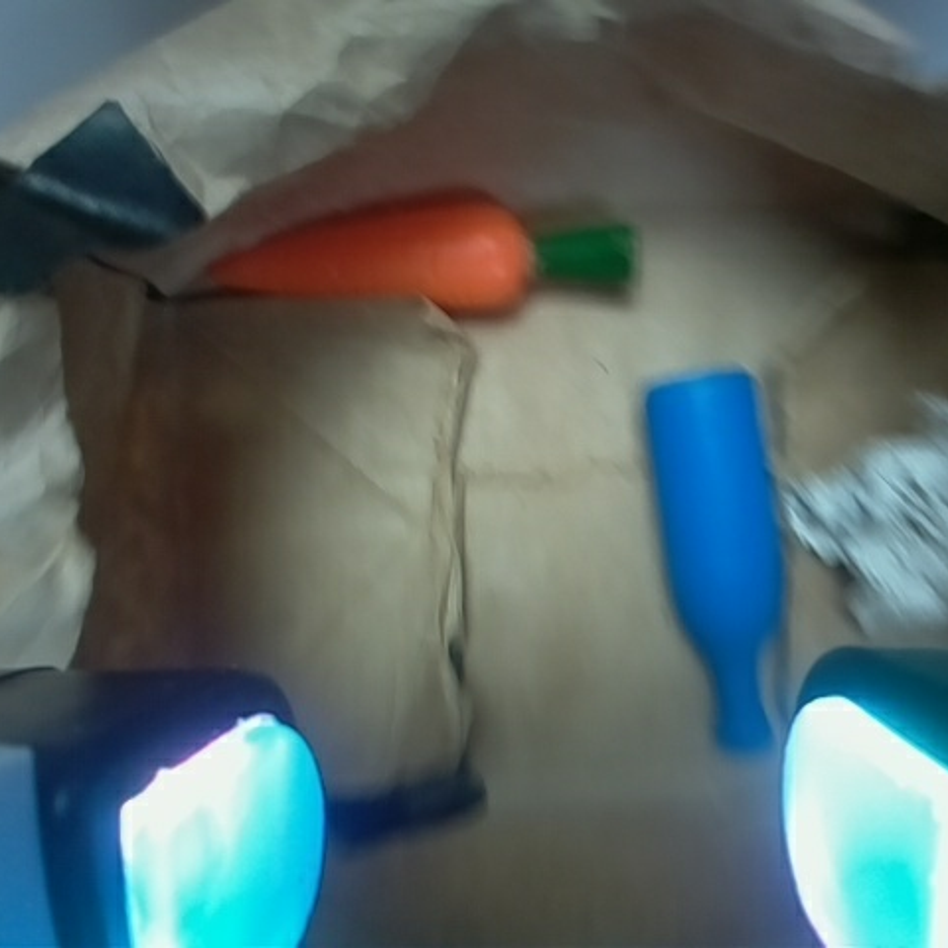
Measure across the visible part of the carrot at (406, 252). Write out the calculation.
Physical size ≈ 11.3 cm
Edge pixels: (236, 252), (632, 252)
Size in the image = 632 - 236 = 396 px
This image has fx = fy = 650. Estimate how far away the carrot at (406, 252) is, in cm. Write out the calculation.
Distance from the camera = focal length * physical size / size in the image = 650 * 11.3 / 396 = 18.5 cm
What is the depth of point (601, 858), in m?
0.19
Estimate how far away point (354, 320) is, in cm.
19.2
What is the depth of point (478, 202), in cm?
18.2
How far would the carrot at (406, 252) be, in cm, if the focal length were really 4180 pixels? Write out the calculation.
Distance from the camera = focal length * physical size / size in the image = 4180 * 11.3 / 396 = 119.3 cm
